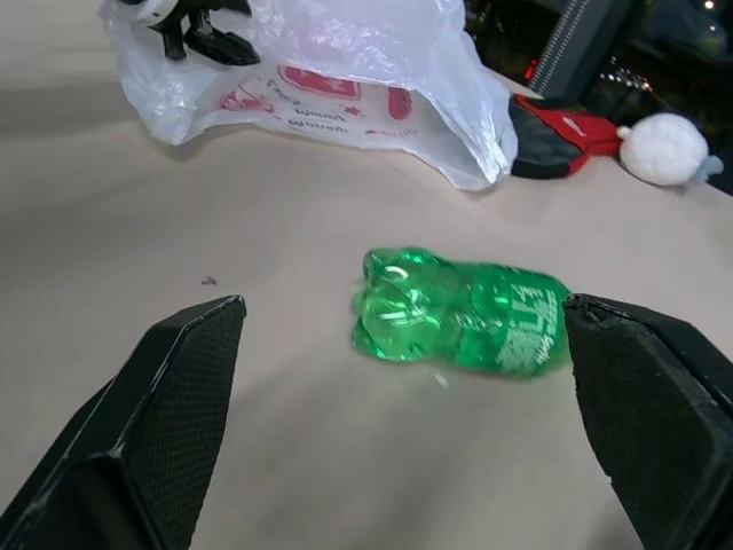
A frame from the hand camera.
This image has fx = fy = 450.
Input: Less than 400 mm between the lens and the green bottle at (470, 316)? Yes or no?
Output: yes
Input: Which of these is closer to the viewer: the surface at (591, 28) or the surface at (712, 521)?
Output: the surface at (712, 521)
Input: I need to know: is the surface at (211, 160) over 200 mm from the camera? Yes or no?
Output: yes
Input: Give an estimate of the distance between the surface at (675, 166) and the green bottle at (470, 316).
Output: ~432 mm
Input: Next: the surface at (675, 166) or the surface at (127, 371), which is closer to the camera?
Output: the surface at (127, 371)
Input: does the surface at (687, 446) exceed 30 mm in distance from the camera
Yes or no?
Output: yes
